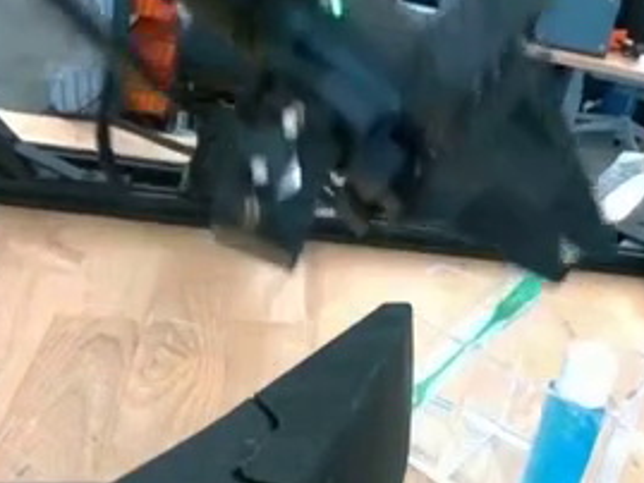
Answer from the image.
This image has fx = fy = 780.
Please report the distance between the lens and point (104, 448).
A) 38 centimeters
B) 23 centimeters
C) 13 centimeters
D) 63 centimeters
A
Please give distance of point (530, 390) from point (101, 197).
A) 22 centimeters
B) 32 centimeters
B
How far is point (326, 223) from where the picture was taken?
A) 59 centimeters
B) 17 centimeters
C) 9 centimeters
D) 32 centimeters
A
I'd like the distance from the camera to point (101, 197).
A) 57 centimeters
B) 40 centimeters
A
